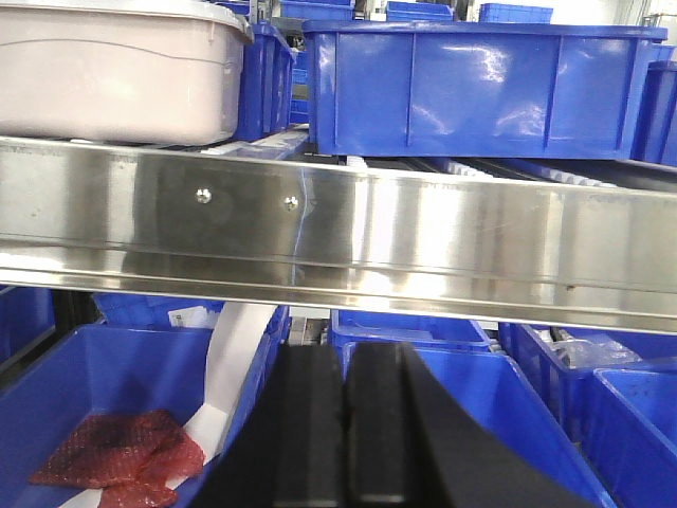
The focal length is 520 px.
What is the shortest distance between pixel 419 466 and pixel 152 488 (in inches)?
31.58

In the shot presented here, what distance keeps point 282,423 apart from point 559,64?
26.87 inches

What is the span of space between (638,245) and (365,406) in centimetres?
31.1

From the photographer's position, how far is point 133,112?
553 mm

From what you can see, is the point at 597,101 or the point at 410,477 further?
the point at 597,101

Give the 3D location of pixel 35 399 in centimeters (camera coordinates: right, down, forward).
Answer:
(-45.6, 24.4, 78.9)

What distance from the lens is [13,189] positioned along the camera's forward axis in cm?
33.3

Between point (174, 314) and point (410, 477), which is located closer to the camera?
point (410, 477)

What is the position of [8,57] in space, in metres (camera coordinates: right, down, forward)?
(-0.333, -0.180, 0.529)

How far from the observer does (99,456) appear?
2.678 feet

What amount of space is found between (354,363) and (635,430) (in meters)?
0.849

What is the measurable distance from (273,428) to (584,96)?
27.52 inches

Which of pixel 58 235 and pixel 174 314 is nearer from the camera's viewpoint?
pixel 58 235

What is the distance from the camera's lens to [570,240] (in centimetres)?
34.2

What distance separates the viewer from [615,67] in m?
0.657

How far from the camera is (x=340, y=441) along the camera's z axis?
8.3cm

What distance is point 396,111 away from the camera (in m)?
0.682

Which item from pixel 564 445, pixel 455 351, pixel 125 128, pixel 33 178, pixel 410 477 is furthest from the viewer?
pixel 455 351

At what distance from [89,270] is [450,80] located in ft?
1.616

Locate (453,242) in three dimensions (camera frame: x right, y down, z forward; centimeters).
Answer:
(7.4, 0.4, 34.4)

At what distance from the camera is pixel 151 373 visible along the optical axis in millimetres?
931

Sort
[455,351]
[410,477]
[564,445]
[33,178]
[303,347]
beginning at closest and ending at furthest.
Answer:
[410,477]
[303,347]
[33,178]
[564,445]
[455,351]

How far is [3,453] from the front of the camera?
0.719m
